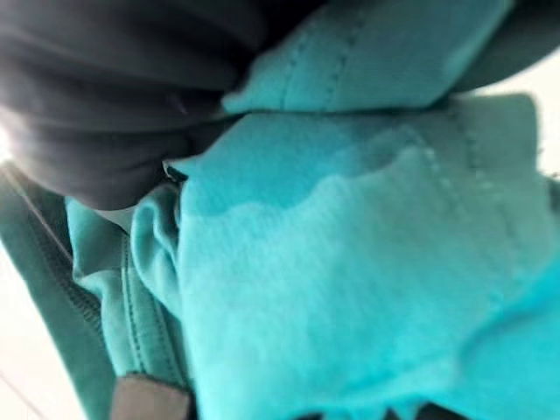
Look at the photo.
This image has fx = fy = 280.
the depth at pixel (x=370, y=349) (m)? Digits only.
0.072
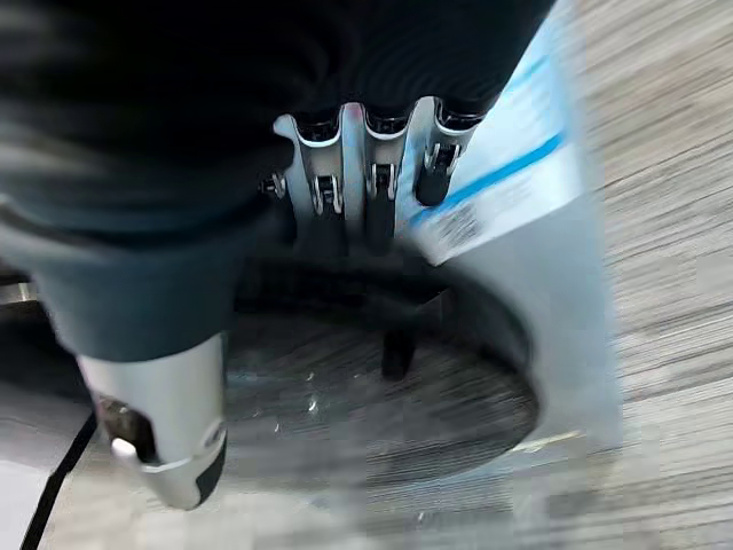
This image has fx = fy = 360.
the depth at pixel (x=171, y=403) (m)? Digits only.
0.071
